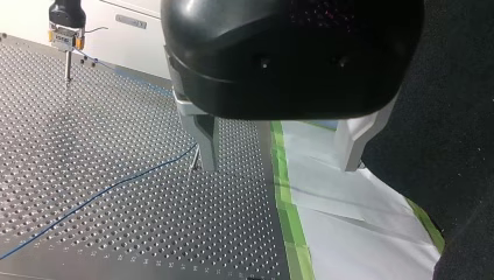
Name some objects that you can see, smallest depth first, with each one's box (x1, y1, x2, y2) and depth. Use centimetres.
1. green tape: [271, 121, 315, 280], 68.5 cm
2. white paper sheet: [282, 121, 439, 280], 82.9 cm
3. green tape: [407, 198, 445, 254], 96.4 cm
4. white metal cabinet: [0, 0, 170, 78], 146.5 cm

